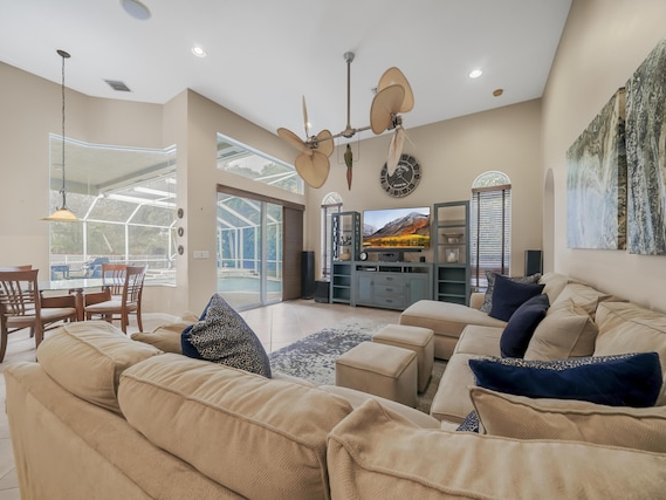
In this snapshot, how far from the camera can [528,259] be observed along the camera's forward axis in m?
3.87

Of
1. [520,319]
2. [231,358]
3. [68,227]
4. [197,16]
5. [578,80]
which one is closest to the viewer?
[231,358]

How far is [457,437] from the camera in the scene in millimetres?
469

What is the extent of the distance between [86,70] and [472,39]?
4894 mm

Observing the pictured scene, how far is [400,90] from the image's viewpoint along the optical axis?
1954 mm

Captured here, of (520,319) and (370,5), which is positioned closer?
(520,319)

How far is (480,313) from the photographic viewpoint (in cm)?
276

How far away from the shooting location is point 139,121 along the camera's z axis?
4.44m

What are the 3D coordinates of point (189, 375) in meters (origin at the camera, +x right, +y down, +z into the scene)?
(-0.38, 0.33, 0.71)

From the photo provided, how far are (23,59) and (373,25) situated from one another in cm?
437

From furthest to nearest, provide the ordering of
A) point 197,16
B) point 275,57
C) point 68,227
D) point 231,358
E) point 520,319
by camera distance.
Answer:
point 68,227
point 275,57
point 197,16
point 520,319
point 231,358

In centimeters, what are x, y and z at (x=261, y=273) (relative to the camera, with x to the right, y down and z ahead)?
(-143, 48, 547)

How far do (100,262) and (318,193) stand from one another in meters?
4.15

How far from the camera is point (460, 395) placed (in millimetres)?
1303

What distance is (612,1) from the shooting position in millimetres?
1689

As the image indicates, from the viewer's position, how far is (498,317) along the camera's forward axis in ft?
8.31

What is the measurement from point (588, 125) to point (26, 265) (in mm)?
6476

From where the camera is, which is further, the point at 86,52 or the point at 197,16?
the point at 86,52

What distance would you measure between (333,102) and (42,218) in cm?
431

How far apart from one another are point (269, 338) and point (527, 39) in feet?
15.2

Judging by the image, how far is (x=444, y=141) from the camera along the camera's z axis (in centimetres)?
475

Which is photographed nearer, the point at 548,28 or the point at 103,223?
the point at 548,28

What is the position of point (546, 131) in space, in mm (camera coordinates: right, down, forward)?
(3026, -1673, 3622)
